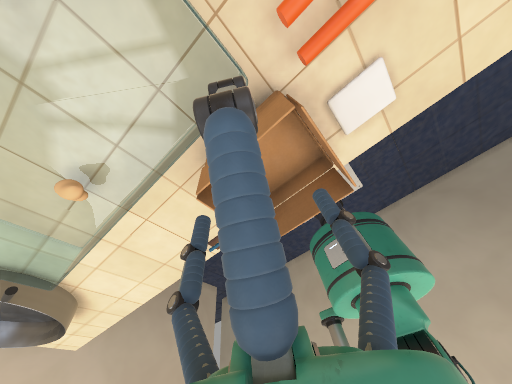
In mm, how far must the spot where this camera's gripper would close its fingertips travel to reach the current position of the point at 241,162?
129

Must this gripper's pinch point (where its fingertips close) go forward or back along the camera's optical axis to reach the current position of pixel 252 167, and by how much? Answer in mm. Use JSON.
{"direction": "back", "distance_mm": 128}

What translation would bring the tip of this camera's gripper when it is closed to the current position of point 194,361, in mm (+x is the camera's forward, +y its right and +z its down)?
(-82, -28, 96)

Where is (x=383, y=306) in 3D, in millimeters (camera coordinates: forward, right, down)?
(98, 67, 60)

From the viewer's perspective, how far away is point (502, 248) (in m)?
1.24

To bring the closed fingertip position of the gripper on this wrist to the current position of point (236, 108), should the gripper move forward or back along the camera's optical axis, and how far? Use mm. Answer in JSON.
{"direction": "back", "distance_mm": 120}

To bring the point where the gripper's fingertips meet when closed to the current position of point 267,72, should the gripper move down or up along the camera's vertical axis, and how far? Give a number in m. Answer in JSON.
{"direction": "up", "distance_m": 0.214}

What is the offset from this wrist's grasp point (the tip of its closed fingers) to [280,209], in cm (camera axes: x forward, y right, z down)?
(29.2, 6.3, 5.6)

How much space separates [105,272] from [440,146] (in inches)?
90.25

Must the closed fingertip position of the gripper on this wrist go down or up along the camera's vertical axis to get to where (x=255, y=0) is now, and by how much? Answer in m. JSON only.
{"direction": "up", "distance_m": 0.289}

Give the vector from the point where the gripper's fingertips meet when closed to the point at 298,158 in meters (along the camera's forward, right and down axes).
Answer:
(0.295, 0.109, -0.072)

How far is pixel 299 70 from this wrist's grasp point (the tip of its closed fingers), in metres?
0.30

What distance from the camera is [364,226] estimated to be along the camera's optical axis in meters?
0.69

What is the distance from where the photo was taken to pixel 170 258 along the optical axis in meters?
0.66

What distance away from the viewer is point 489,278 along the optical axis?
1.20 meters

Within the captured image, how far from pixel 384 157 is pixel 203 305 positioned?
238.9 cm

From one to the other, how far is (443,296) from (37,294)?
7.067ft

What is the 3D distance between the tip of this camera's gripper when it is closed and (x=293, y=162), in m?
0.32

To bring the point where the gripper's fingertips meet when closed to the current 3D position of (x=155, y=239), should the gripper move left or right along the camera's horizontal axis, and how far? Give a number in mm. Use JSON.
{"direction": "left", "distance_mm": 316}

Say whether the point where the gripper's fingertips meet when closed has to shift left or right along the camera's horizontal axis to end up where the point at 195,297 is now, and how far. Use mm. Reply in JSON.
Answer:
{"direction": "left", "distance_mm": 41}
